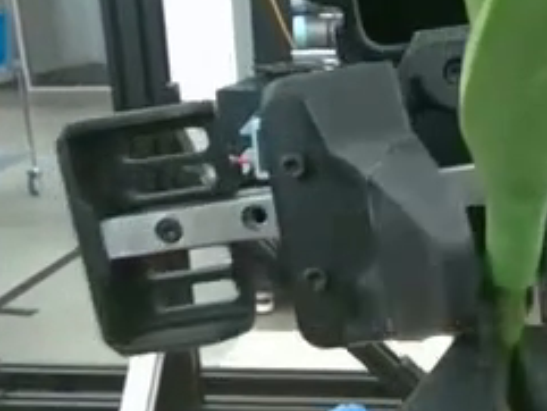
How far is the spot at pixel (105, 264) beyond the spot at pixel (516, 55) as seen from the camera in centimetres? 10.6 cm.
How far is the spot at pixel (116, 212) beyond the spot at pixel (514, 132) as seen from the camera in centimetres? 10.1 cm.
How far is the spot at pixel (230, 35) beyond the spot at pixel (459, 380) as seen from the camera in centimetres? 496.8 cm.
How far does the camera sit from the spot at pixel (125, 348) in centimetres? 18.6 cm.
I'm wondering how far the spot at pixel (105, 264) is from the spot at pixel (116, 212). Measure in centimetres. 1.2 cm.
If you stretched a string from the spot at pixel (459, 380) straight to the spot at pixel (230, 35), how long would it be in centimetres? 510.4 cm.
